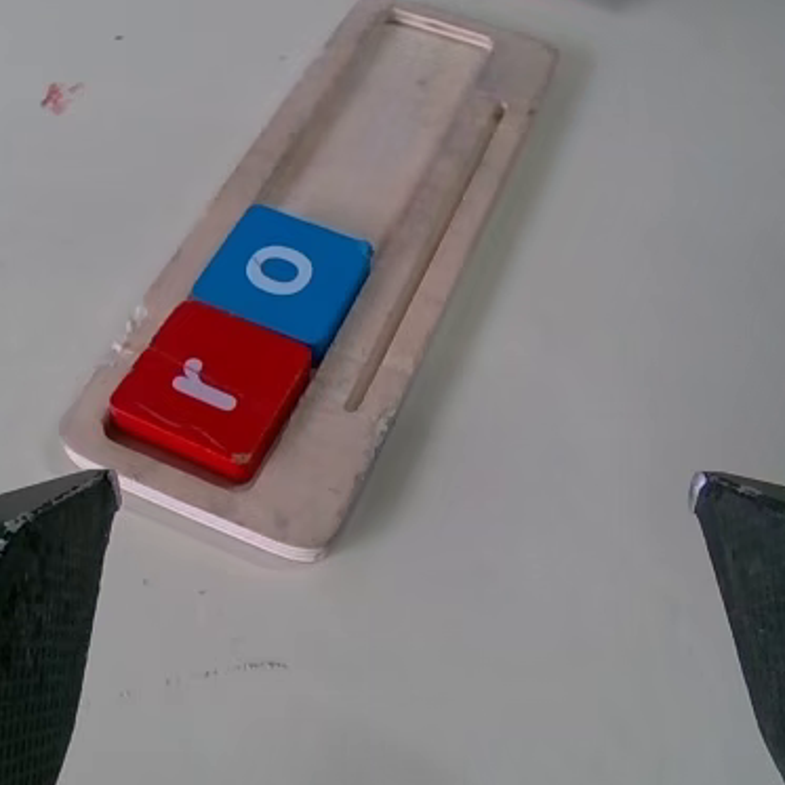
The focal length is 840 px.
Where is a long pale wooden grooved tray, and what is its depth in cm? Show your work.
Pixel: (392, 146)
Edges: (211, 206), (438, 319)
Size in pixels = √((438 - 211)² + (319 - 206)²) = 254 px
Actual size ≈ 5.8 cm
Depth = focal length · actual size / size in pixels = 840 · 5.8 / 254 = 19.2 cm
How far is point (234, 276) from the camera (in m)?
0.178
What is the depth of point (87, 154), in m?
0.200
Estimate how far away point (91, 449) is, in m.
0.160
